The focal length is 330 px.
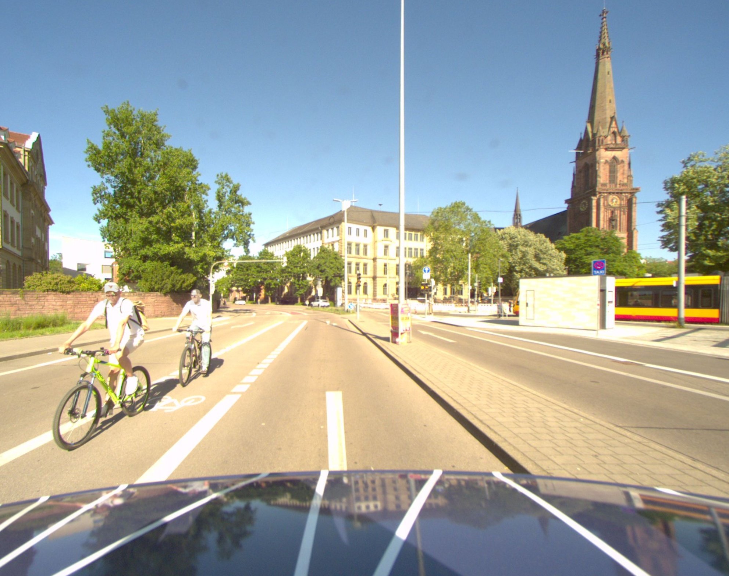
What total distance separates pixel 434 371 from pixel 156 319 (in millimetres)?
27398

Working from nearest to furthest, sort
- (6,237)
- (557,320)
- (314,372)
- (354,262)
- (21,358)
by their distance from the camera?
(314,372), (21,358), (557,320), (6,237), (354,262)

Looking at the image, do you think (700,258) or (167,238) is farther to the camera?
(700,258)

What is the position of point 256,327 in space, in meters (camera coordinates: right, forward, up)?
(-7.01, 20.47, -2.51)

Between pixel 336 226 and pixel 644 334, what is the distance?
2592 inches

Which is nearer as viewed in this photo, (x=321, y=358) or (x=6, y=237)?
(x=321, y=358)

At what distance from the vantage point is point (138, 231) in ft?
107

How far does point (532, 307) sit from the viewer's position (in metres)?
20.5

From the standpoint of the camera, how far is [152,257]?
3339 centimetres

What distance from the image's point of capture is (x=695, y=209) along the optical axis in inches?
1823

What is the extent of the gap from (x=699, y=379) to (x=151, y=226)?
3444 cm

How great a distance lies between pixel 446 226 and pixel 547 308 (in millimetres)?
50464

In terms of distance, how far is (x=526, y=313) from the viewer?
2068 cm

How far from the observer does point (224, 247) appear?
1434 inches

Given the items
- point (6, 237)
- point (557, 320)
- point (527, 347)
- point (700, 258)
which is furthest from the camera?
point (700, 258)

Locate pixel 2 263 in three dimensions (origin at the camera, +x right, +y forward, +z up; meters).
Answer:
(-32.65, 26.47, 2.27)

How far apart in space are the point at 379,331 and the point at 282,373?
874 centimetres

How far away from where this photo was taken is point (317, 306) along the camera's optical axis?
49.6 m

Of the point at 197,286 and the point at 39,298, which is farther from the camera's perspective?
the point at 197,286

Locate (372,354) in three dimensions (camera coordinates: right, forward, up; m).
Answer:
(0.14, 10.09, -2.02)

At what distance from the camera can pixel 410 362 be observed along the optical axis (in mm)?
8239

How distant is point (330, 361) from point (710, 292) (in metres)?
27.1

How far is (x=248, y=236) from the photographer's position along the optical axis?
109 feet
